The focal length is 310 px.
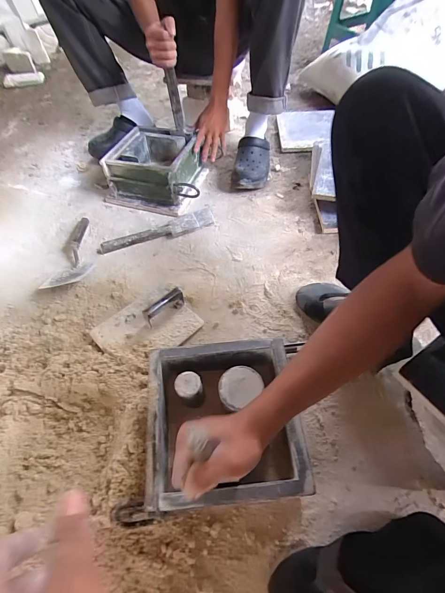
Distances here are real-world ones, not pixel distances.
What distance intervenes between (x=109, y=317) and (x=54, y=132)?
2.936 ft

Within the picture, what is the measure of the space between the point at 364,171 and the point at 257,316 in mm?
368

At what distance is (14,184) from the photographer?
101.7cm

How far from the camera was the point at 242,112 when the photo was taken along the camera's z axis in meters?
1.193

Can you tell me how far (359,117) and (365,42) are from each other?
98.4 centimetres

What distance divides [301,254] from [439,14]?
1.068 m

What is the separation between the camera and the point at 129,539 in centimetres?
47.7

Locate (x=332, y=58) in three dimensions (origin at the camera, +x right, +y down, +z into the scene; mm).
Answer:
(418, -906, 1176)

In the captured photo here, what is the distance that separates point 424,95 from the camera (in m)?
0.420

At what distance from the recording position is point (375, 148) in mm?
472

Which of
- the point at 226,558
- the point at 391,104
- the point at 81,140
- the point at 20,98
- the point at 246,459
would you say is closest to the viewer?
the point at 246,459

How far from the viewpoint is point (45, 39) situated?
1537 millimetres

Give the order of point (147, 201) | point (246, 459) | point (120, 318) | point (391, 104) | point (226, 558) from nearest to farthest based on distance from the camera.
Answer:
point (246, 459) < point (391, 104) < point (226, 558) < point (120, 318) < point (147, 201)

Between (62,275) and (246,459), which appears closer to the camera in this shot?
(246,459)

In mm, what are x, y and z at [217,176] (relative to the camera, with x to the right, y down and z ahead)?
(-16, -400, 1026)

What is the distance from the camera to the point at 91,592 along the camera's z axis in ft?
0.401

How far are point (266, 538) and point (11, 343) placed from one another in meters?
0.626

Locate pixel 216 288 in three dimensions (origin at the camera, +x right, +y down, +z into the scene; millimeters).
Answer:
(-15, -21, 782)

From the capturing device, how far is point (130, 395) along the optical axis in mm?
587

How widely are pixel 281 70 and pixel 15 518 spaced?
1139 mm

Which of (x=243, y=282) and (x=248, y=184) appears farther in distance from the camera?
(x=248, y=184)

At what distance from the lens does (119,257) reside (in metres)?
0.842
